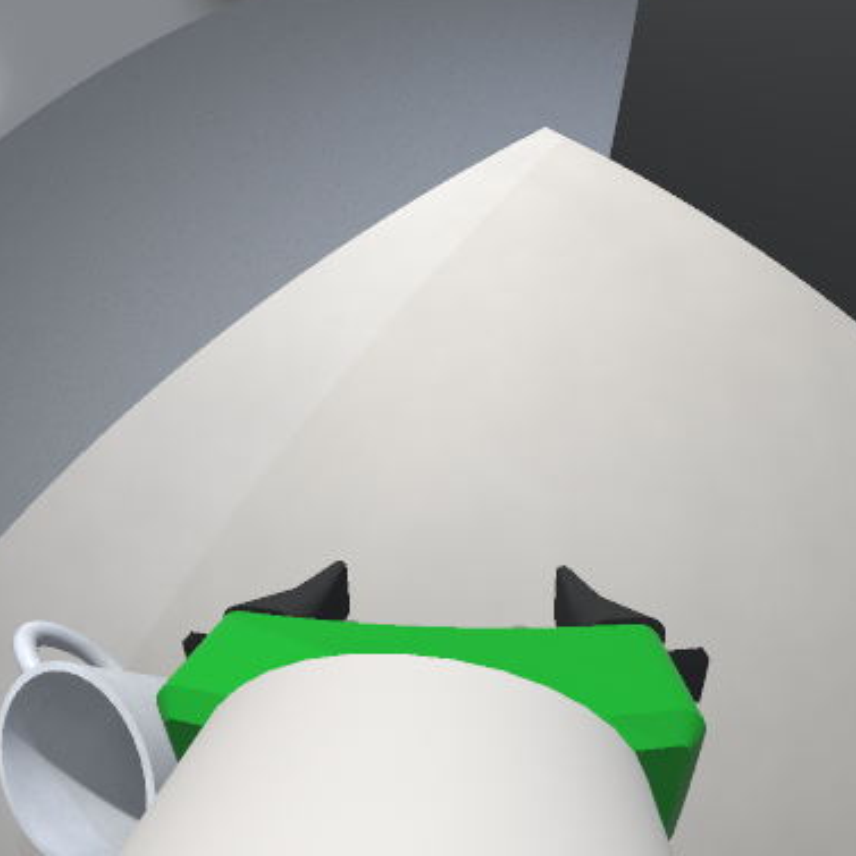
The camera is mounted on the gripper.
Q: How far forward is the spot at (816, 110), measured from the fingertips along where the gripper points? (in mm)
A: 216 millimeters
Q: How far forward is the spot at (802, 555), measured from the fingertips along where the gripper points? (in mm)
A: 71 millimeters
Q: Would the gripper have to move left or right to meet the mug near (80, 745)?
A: Left
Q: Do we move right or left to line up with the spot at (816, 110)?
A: Right
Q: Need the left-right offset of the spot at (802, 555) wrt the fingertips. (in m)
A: 0.165 meters to the right
